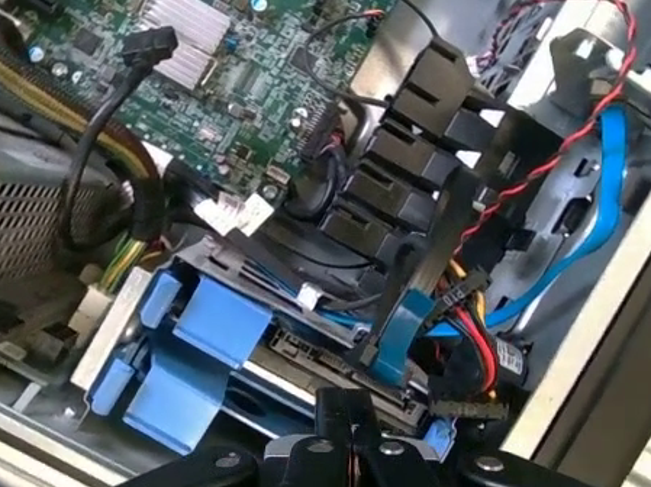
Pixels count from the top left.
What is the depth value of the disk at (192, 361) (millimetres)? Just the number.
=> 206
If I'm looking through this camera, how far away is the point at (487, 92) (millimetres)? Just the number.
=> 254
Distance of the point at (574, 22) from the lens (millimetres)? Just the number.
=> 248
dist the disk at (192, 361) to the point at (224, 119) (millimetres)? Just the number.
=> 155
